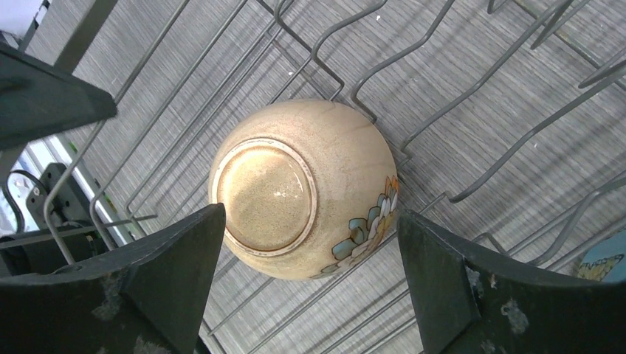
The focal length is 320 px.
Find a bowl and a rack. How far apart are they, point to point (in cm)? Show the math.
Bowl: pixel (303, 181), depth ≈ 13.8 cm
Rack: pixel (261, 326), depth ≈ 25.8 cm
Offset across the image ≈ 12.5 cm
Depth offset = 25.8 − 13.8 = 12.0 cm
Total distance = √(offset across the image² + depth offset²) = √(12.5² + 12.0²) = 17.3 cm
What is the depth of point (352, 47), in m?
0.224
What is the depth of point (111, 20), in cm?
30.8
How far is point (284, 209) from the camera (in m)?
0.141
